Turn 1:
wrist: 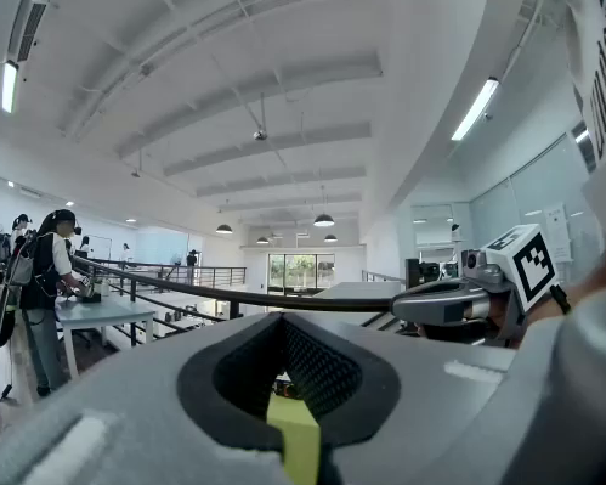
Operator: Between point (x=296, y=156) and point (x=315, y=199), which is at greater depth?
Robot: point (x=315, y=199)
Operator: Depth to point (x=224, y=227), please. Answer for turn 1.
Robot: 5.41 metres
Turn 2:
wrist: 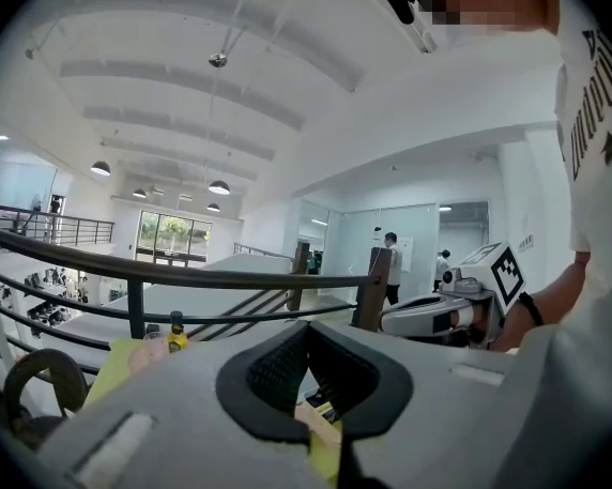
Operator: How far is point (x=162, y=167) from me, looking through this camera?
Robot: 4.53 metres
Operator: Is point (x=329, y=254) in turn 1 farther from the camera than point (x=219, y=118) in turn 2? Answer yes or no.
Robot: yes
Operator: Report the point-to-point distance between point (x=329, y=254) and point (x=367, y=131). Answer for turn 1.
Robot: 4.61 metres
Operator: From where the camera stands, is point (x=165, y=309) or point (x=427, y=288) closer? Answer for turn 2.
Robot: point (x=165, y=309)
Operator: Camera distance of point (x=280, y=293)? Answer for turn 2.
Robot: 2.64 metres
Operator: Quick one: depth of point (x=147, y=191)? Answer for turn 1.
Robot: 4.03 metres
